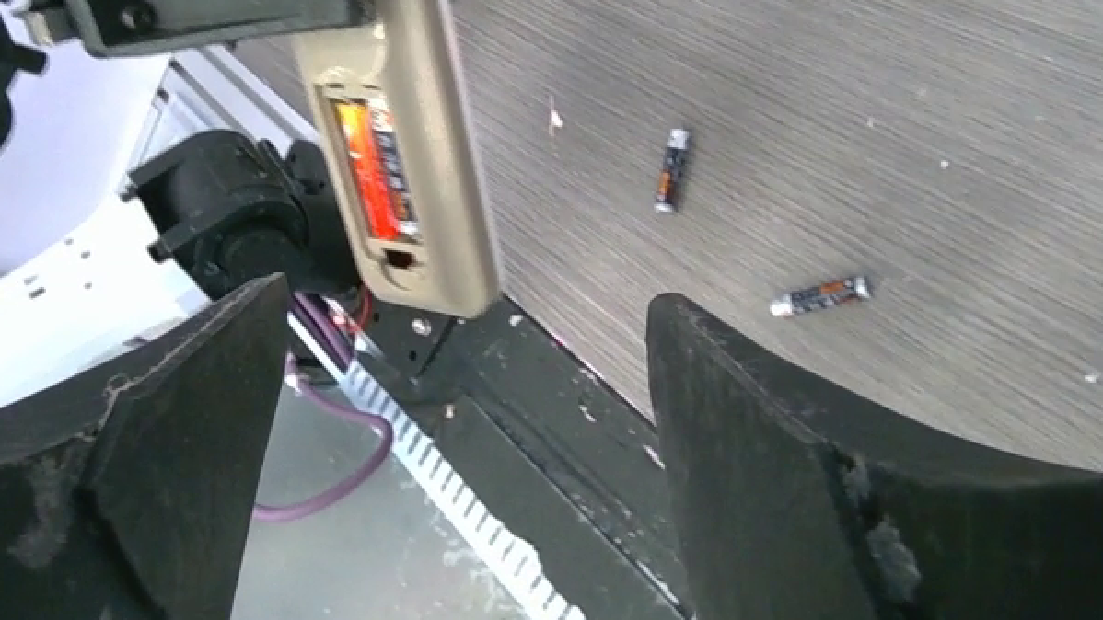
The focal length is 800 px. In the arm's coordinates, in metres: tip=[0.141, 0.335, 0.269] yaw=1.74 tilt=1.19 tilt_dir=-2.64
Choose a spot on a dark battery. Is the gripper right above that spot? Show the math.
Dark battery: pixel (673, 168)
Where the gripper would land: (851, 342)
Offset right in the picture ≈ -0.073 m
Offset up in the picture ≈ 0.087 m
Picture right, in the arm's axes = (cos(yaw), sin(yaw)) = (cos(1.74), sin(1.74)) = (-0.168, 0.986)
Picture up, in the arm's axes = (-sin(yaw), cos(yaw)) = (-0.986, -0.168)
Move = offset right × picture right + offset up × picture up = -0.073 × (-0.168, 0.986) + 0.087 × (-0.986, -0.168) = (-0.074, -0.087) m
New position = tip + move = (0.141, 0.335) + (-0.074, -0.087) = (0.067, 0.248) m
Distance to move = √((-0.074)² + (-0.087)²) = 0.114 m
Lined up (within 0.02 m)? 0.114 ≥ 0.02, so no
